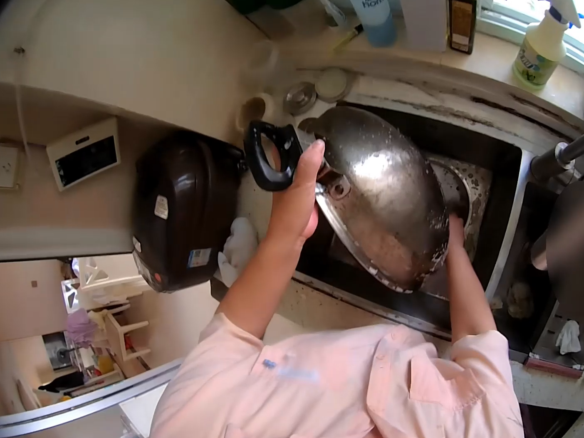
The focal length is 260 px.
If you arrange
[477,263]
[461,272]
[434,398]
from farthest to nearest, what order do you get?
1. [477,263]
2. [461,272]
3. [434,398]

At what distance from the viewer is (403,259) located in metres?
0.288

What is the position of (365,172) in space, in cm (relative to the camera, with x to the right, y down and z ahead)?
(8.2, -5.3, 27.8)

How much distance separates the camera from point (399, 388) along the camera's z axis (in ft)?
0.681

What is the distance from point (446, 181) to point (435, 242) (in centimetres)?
31.8

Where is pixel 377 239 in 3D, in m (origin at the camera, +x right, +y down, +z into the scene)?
(0.098, 0.023, 0.282)

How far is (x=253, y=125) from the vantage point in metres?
0.252

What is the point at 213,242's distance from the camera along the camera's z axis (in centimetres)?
55.9

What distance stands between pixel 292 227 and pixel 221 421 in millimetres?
201

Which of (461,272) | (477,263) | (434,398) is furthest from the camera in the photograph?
(477,263)

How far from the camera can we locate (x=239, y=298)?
1.033 ft

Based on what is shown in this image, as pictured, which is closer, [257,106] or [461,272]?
[461,272]

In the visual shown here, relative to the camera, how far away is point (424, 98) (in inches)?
16.69

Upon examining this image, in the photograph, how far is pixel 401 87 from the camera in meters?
0.445

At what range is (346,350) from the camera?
284mm

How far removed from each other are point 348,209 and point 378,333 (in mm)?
194

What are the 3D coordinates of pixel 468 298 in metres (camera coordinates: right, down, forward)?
(0.278, 0.126, 0.321)

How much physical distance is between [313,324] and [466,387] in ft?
1.232

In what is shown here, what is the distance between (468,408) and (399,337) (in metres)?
0.190

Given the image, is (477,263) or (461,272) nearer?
(461,272)

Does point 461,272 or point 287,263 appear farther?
point 461,272

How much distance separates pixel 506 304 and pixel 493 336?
1.275 ft

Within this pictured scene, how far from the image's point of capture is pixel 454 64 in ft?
1.097
